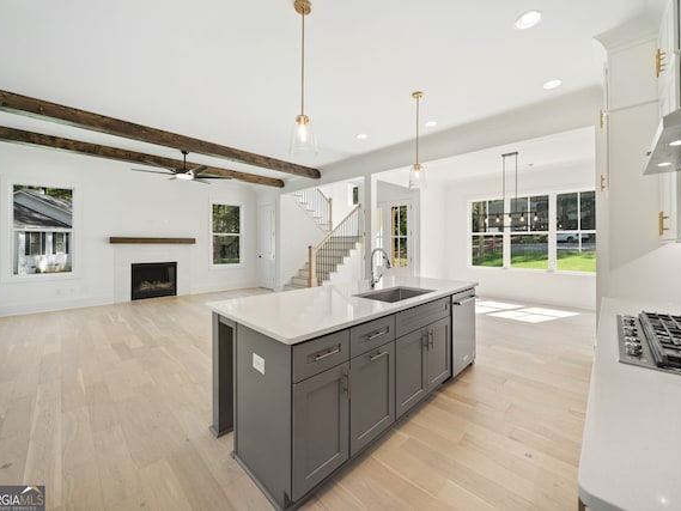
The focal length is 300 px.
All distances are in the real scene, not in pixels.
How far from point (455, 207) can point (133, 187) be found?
7.55 m

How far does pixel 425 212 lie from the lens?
6.66 metres

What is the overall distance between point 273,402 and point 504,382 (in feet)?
7.62

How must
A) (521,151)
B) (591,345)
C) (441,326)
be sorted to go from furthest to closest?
(521,151)
(591,345)
(441,326)

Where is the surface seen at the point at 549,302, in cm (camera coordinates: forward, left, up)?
(590, -432, -96)

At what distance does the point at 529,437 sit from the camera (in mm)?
1967

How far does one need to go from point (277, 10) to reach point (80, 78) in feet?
7.77

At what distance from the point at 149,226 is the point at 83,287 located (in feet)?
5.77

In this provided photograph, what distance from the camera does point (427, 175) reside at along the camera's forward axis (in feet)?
20.5

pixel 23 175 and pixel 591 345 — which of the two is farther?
pixel 23 175

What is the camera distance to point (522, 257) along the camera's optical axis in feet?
21.0

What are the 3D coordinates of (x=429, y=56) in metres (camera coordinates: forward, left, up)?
(2.64, -0.81, 1.79)

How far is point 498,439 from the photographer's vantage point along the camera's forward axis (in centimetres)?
196

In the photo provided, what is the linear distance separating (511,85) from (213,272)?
298 inches

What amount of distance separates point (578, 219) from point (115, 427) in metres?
7.50

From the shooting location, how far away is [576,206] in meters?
5.68

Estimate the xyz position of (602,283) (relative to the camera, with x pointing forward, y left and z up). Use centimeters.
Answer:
(250, -231, -24)

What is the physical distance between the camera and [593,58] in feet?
8.49

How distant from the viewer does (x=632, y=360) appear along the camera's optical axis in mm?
992

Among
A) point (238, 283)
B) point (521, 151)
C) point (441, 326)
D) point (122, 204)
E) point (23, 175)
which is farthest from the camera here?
point (238, 283)

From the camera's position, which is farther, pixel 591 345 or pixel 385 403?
pixel 591 345

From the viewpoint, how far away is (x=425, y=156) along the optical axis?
15.4ft

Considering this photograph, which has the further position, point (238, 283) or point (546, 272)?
point (238, 283)
